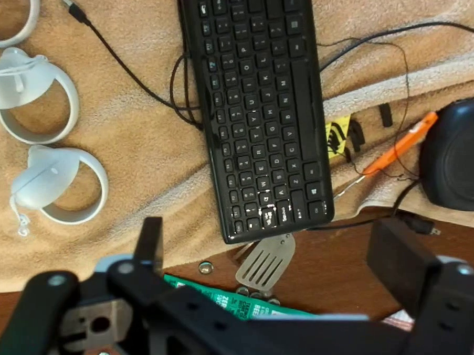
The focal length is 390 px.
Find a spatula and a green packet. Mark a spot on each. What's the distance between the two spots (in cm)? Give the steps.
Spatula: pixel (267, 262), depth ≈ 52.2 cm
Green packet: pixel (235, 301), depth ≈ 52.5 cm
Gap across the image ≈ 6.9 cm
Depth gap = 52.5 − 52.2 = 0.3 cm
Distance = √(gap across the image² + depth gap²) = √(6.9² + 0.3²) = 6.9 cm
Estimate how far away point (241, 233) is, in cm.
45.7
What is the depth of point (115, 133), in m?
0.468
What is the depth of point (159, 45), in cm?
44.2
